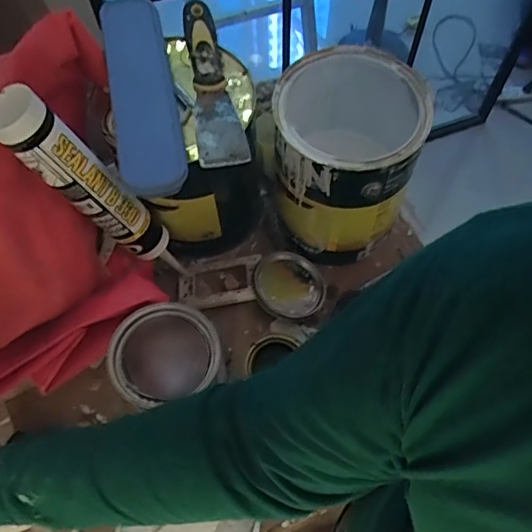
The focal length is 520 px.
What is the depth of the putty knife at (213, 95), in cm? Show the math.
Edges: (202, 1), (223, 167)
Actual size across the line of sight ≈ 16.4 cm
Size in the image = √((223 − 202)² + (167 − 1)²) = 167 px
Depth = focal length × actual size / size in the image = 520 × 16.4 / 167 = 51.1 cm
